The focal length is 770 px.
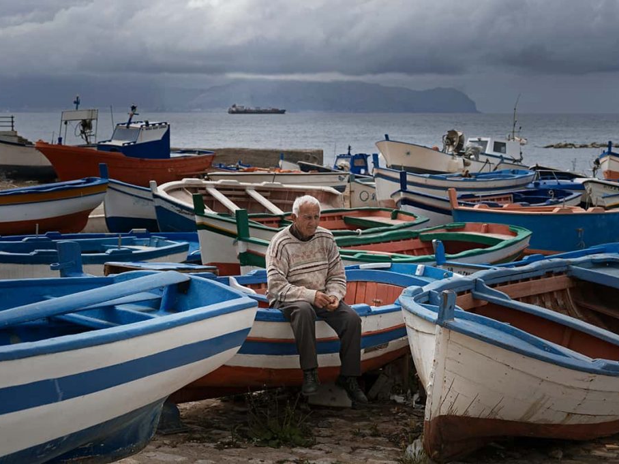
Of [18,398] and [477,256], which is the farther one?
[477,256]

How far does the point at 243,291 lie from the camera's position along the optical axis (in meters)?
6.68

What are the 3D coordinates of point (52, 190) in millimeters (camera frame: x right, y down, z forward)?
(-4605, -746, 13982)

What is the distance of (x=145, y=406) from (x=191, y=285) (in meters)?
0.97

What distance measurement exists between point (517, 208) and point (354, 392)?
25.1 feet

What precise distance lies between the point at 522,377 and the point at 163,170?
17.1m

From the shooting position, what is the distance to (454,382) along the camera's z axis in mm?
5160

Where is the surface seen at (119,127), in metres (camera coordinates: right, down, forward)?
(-5.86, -3.22, 24.01)

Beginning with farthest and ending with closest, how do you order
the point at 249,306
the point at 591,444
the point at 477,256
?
the point at 477,256
the point at 591,444
the point at 249,306

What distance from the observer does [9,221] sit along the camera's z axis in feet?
44.7

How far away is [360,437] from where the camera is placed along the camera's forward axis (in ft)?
20.1

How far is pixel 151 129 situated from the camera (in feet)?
76.4

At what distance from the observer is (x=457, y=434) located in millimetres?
5334

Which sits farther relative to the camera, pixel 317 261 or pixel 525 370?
pixel 317 261

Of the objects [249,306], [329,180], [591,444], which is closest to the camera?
[249,306]

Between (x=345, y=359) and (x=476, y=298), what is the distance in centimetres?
120

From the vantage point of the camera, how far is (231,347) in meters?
4.87

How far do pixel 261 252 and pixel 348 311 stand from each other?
3184 mm

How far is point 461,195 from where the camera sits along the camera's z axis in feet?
56.5

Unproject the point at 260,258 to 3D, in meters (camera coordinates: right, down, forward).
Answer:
(-0.60, 0.32, 9.37)

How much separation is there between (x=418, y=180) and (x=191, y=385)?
38.5ft

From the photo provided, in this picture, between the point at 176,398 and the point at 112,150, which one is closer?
the point at 176,398

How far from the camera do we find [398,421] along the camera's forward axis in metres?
6.53
